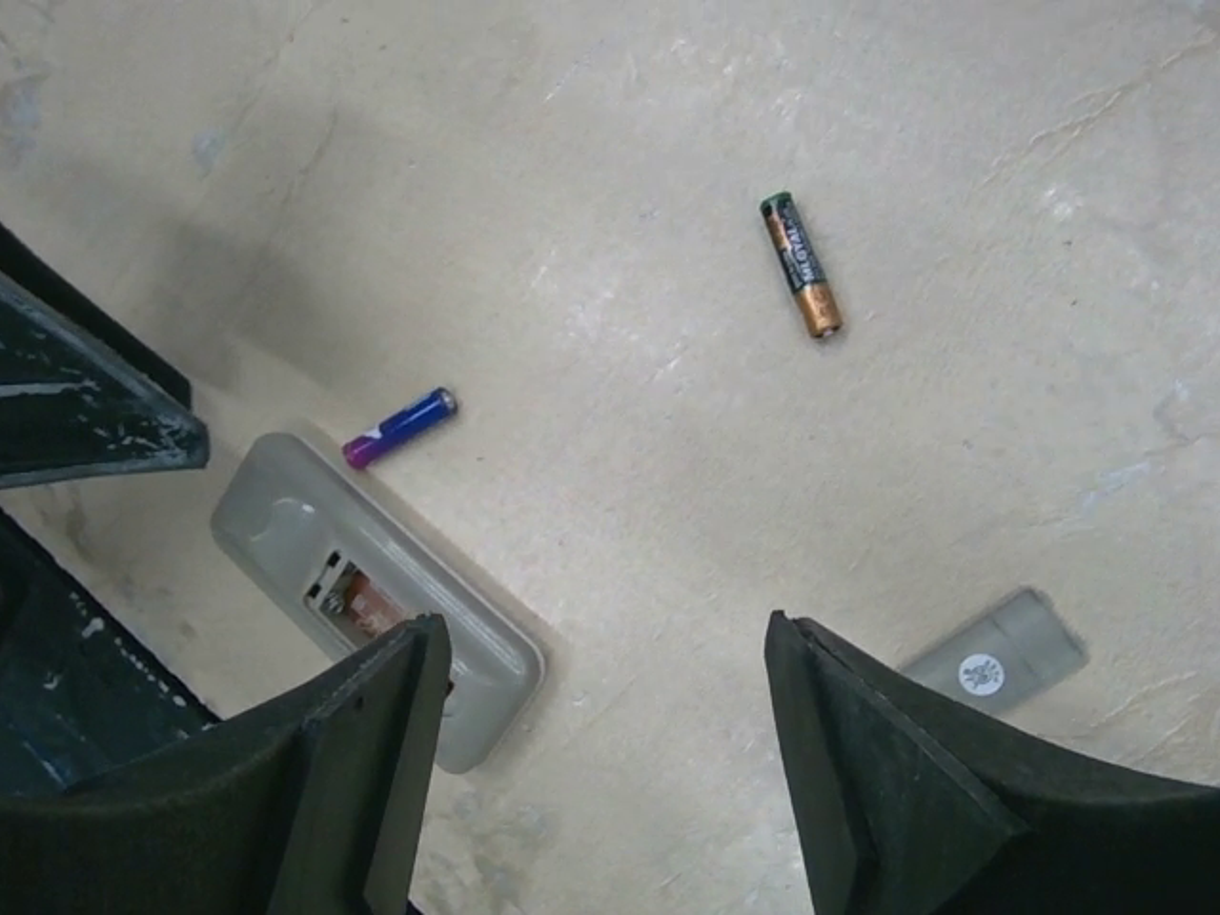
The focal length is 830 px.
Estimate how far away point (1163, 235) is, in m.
0.212
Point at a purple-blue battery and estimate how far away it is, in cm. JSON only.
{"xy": [431, 410], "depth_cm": 27.4}
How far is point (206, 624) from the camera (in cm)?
31.5
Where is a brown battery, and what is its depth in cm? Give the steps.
Pixel: (801, 267)
Opposite edges: (773, 197), (829, 335)
Apparent size = √((829 − 773)² + (335 − 197)²) = 149 px
Actual size ≈ 4.3 cm
Distance = focal length × actual size ÷ apparent size = 830 × 4.3 ÷ 149 = 24.0 cm
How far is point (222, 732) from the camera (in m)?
0.086
